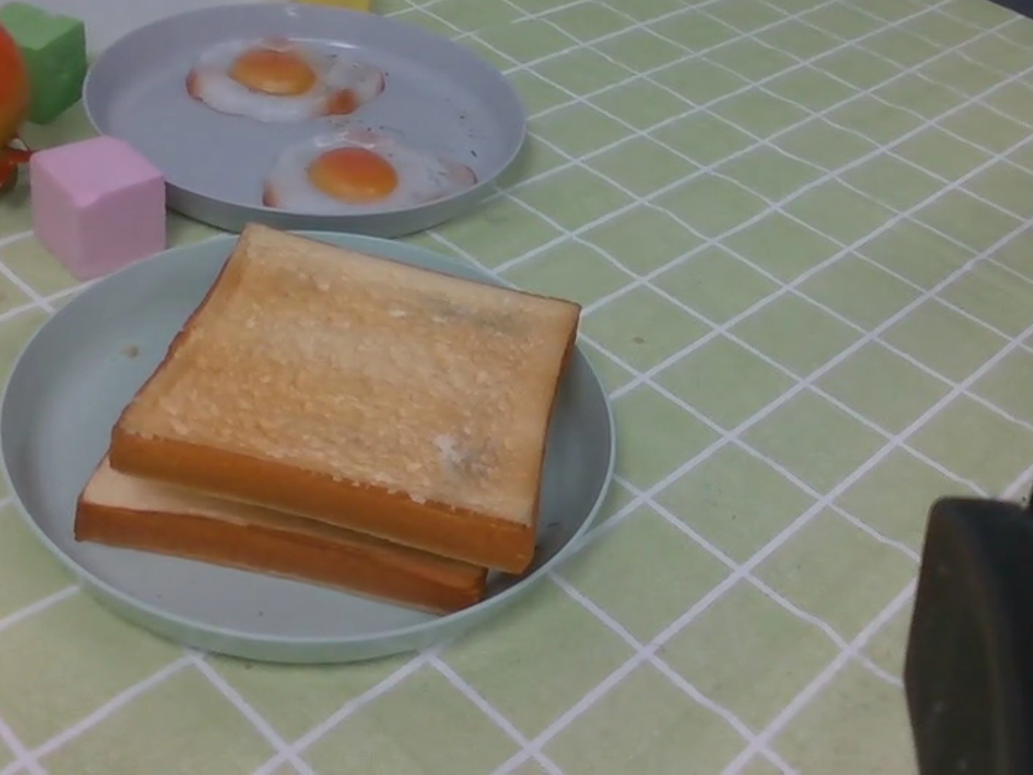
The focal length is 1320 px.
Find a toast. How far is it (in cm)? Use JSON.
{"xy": [343, 403], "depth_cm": 36.9}
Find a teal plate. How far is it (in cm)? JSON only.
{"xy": [232, 611], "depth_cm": 35.9}
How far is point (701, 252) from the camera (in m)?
0.553
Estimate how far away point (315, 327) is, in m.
0.399
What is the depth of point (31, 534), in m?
0.373
